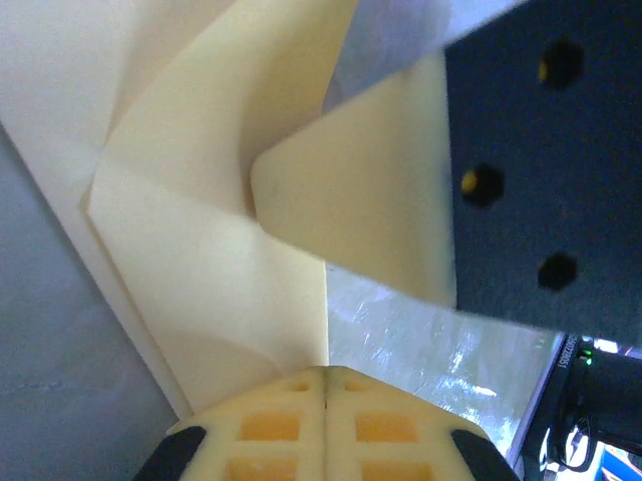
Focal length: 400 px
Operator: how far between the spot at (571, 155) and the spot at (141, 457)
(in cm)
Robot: ~8.1 cm
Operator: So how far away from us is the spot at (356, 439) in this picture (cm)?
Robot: ~6.2 cm
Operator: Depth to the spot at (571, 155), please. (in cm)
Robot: ~5.0 cm
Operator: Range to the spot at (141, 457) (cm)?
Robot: ~6.8 cm
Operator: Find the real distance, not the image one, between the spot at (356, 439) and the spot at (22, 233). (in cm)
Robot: ~5.7 cm
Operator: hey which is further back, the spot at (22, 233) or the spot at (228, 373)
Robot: The spot at (228, 373)
